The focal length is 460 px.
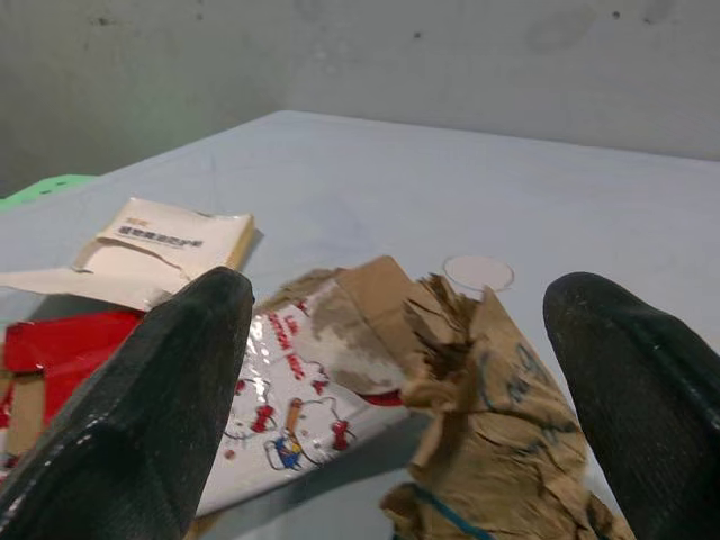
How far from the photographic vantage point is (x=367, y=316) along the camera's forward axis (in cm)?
20.3

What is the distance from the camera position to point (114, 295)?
225 millimetres

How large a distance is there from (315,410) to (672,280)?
268 millimetres

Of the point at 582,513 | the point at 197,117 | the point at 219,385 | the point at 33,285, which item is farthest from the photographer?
the point at 197,117

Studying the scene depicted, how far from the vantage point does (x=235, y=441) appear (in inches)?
6.71

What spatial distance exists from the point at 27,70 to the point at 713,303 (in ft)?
3.730

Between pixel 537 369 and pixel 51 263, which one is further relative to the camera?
pixel 51 263

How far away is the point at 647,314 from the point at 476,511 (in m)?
0.082

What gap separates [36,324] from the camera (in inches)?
7.79

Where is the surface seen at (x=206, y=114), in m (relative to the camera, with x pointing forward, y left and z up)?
(0.823, 0.276, 0.274)

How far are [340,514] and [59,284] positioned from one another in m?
0.186

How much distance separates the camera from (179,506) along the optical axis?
0.068 meters

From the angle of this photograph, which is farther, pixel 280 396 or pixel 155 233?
pixel 155 233

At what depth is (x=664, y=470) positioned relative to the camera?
6.5 centimetres

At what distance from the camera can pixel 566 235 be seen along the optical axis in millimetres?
362

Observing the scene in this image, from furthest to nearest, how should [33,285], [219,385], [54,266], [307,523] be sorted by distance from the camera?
1. [54,266]
2. [33,285]
3. [307,523]
4. [219,385]

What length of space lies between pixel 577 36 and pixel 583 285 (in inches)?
22.84

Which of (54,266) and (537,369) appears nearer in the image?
(537,369)

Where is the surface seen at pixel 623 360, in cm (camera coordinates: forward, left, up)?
(7.3, -4.3, -1.5)

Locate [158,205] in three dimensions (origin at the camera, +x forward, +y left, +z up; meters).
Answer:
(0.337, 0.149, 0.045)

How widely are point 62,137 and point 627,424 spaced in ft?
3.686

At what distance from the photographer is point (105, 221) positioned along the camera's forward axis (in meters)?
0.363

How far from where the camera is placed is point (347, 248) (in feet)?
1.095
